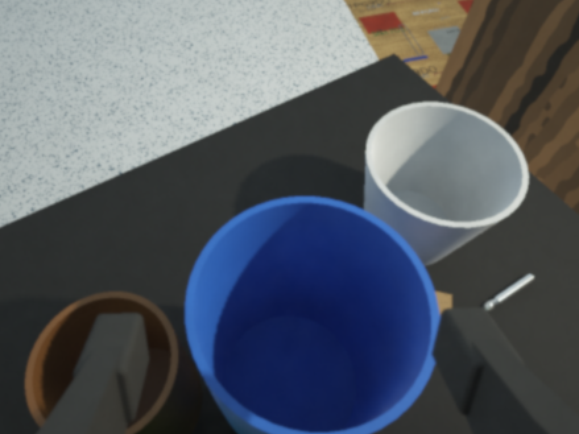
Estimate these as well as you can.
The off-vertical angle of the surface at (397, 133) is 10 degrees.
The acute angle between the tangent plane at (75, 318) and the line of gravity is 1 degree.
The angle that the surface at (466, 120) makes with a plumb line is 12 degrees.
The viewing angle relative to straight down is 31 degrees.
